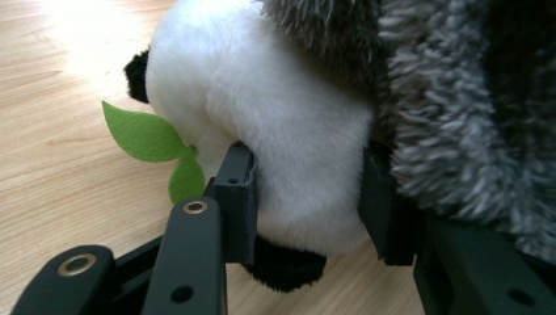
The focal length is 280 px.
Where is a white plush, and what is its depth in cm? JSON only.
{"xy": [238, 88], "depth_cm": 9.4}
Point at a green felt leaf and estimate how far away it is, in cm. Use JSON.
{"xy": [146, 135], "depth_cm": 11.3}
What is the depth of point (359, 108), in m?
0.09
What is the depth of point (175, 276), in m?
0.05
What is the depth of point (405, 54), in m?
0.07
